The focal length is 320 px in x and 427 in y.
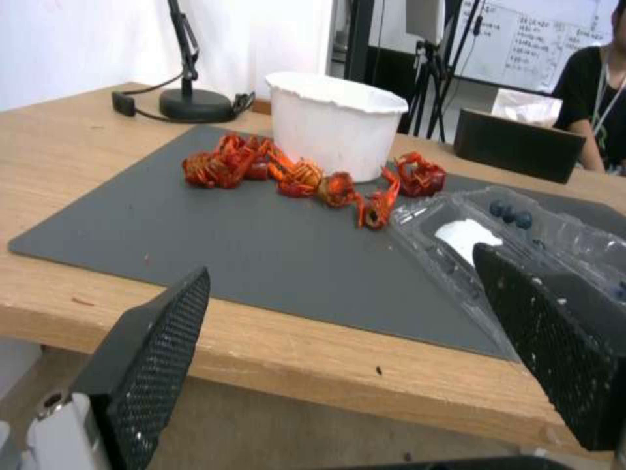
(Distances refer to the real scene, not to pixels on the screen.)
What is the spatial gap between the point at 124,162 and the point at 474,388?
0.443m

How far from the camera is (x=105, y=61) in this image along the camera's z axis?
78.2cm

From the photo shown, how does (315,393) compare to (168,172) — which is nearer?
(315,393)

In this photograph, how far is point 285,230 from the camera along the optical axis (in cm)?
34.5

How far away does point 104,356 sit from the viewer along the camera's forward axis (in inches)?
2.95

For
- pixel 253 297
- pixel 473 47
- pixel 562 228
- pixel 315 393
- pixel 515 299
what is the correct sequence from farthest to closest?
pixel 473 47 > pixel 562 228 > pixel 253 297 > pixel 315 393 > pixel 515 299

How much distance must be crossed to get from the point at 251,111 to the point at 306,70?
14.5cm

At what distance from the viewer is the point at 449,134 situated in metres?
2.645

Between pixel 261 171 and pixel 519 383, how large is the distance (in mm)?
330

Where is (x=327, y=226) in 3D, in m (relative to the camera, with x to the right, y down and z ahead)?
(0.017, -0.011, 0.365)

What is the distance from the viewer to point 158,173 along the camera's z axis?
1.333 ft

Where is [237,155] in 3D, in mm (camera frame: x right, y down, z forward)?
(-98, -82, 418)

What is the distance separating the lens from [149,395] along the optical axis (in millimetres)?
78

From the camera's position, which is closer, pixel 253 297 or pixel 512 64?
pixel 253 297

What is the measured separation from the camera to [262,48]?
0.714 m

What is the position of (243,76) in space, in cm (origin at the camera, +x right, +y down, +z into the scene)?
(-16.6, -29.5, 77.3)

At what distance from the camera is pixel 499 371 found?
0.235 meters

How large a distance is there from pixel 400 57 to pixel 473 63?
520 mm

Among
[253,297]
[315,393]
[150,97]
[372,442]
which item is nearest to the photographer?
[315,393]

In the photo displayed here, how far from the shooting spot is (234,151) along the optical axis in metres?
0.426

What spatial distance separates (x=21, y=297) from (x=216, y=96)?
1.697 ft

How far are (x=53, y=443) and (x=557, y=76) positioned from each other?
10.048 ft
